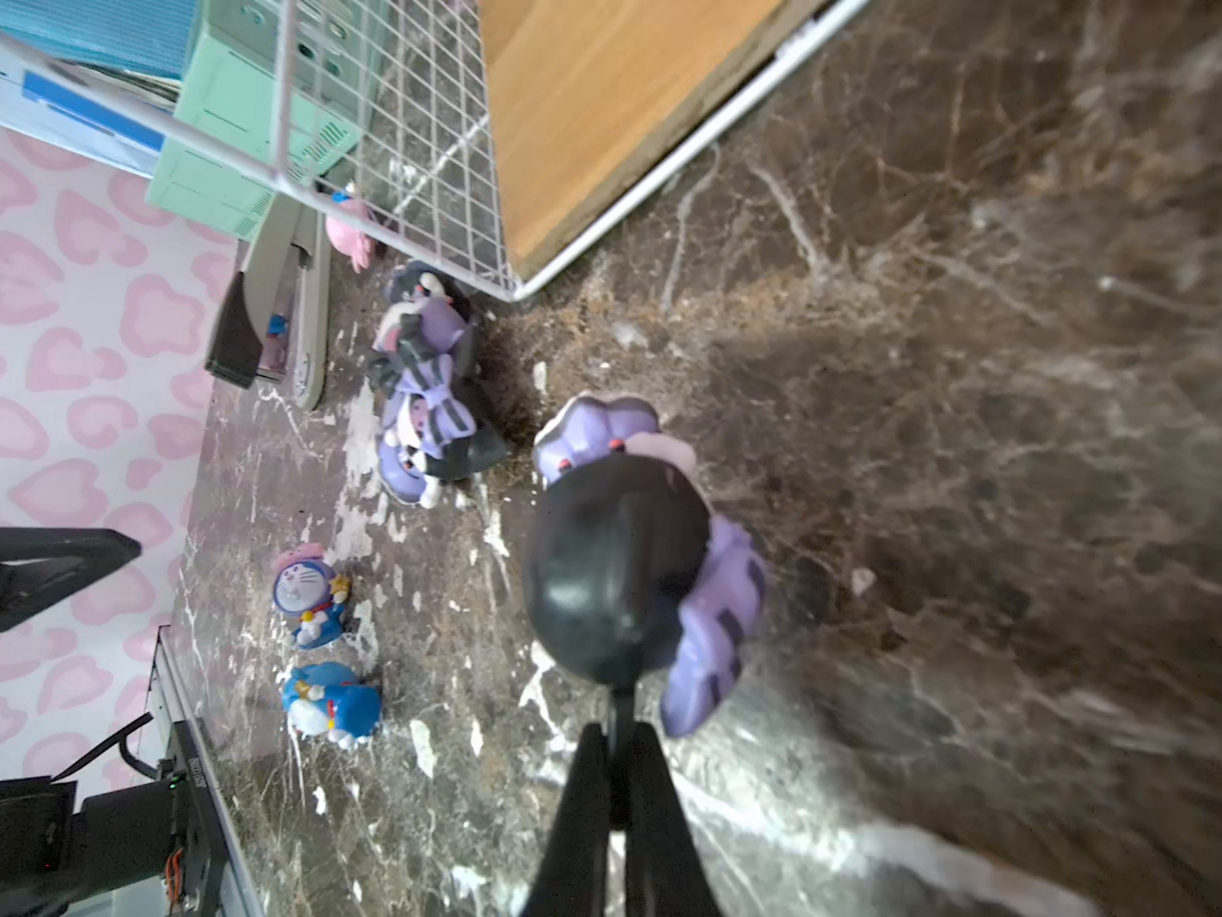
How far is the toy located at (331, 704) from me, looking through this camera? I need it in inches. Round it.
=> 9 in from the camera.
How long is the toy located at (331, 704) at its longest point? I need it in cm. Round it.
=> I make the toy located at (331, 704) about 4 cm.
